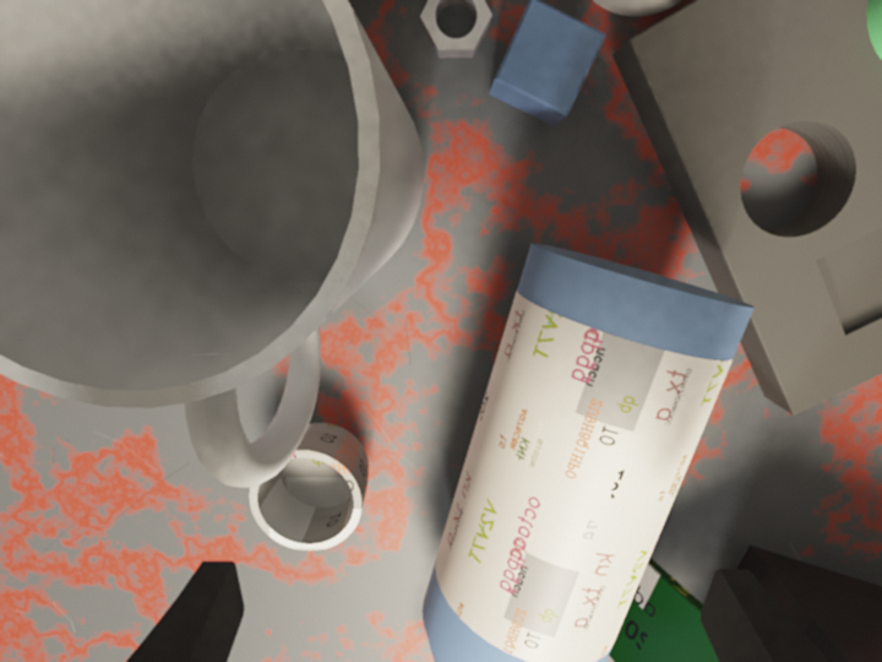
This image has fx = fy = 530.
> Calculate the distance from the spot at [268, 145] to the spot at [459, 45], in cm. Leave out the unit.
7.1
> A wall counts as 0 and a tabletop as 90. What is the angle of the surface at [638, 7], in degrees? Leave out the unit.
2
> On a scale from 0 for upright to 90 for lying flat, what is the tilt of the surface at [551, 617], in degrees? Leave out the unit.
87
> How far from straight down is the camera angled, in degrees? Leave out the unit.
14
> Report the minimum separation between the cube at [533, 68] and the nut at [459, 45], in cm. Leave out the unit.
0.9
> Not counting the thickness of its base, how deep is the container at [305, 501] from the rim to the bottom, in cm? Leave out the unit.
2.2
